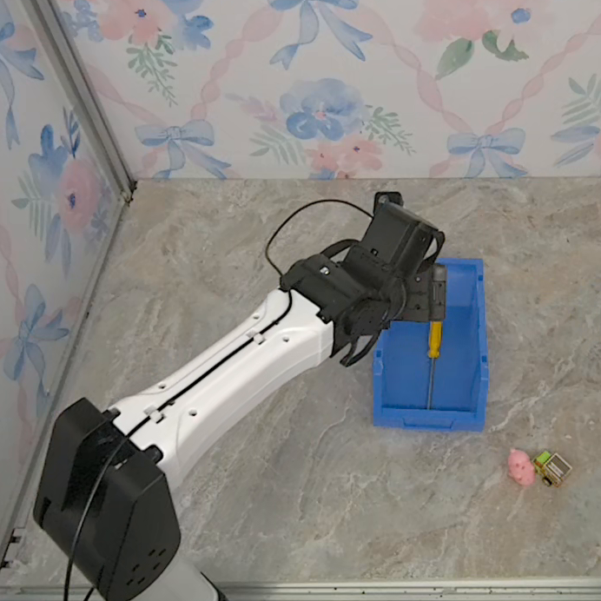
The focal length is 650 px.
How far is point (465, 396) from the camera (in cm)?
93.8
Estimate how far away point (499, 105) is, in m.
1.133
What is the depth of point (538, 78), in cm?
108.9
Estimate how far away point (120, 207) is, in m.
1.256
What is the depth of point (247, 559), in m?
0.819
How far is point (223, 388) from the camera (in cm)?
48.4
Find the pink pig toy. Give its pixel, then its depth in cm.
(519, 465), 86.1 cm
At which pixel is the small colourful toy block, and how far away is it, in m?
(551, 469), 0.852 m
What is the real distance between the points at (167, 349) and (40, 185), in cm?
31.6
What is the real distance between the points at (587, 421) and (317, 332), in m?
0.554
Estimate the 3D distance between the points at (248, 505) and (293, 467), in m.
0.074
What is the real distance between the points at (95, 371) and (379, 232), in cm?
60.5
